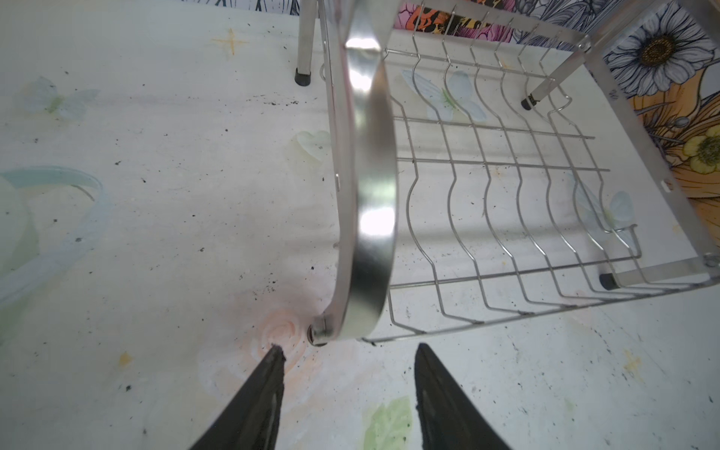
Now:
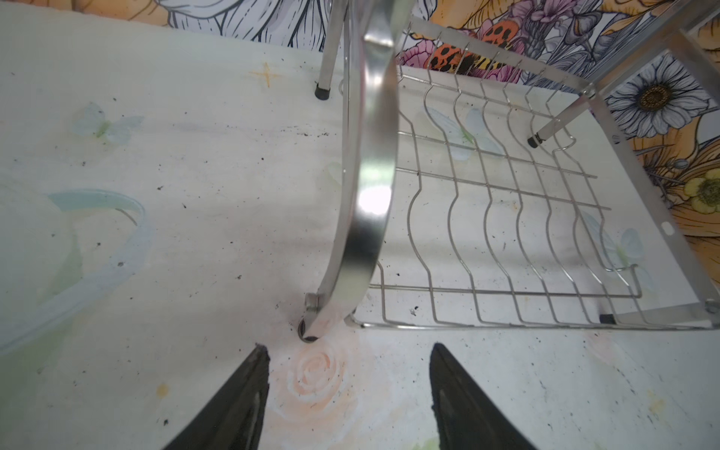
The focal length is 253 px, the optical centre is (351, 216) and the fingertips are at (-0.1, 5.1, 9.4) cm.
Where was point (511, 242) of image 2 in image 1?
[511, 215]
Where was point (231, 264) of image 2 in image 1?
[193, 237]
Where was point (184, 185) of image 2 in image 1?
[143, 159]
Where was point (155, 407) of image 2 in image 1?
[118, 374]
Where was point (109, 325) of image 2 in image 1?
[69, 299]
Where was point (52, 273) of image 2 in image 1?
[8, 250]
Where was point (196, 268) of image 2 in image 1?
[157, 241]
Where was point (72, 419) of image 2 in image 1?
[35, 387]
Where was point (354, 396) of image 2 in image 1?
[319, 361]
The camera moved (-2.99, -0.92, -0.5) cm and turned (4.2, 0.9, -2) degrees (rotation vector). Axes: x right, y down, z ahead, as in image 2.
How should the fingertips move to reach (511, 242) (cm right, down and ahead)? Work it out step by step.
In image 1: (511, 215)
Lens distortion: small
Without the rotation = (511, 215) rotated by (-4.2, -0.9, 2) degrees = (506, 239)
Shift in x = 506 − 511 = -5 px, too small to triangulate
Depth ≈ 27.0 cm
Right of the camera ≈ 17.2 cm
Down from the camera ≈ 2.5 cm
Offset = (right, down, depth) − fingertips = (17.2, 2.5, 27.0) − (-0.1, 5.1, 9.4) = (17.3, -2.6, 17.6) cm
Would closing now pinch that exact spot? no
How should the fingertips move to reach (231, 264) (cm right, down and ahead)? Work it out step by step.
In image 1: (193, 237)
Lens distortion: small
Without the rotation = (193, 237) rotated by (-4.2, -0.9, 2) degrees = (185, 250)
Shift in x = 185 − 231 = -46 px
Pixels from centre = 185 − 351 = -166 px
Depth = (focal length × move right − pixels from centre × move ahead) ÷ shift = (253 × (-2.99) − (-166) × (-0.5)) ÷ (-46) = (-756.47 − 83) ÷ (-46) = -839.47 ÷ (-46) = 18.2 cm
Right of the camera ≈ -8.6 cm
Down from the camera ≈ 3.2 cm
Offset = (right, down, depth) − fingertips = (-8.6, 3.2, 18.2) − (-0.1, 5.1, 9.4) = (-8.5, -1.9, 8.8) cm
Would closing now pinch that exact spot? no
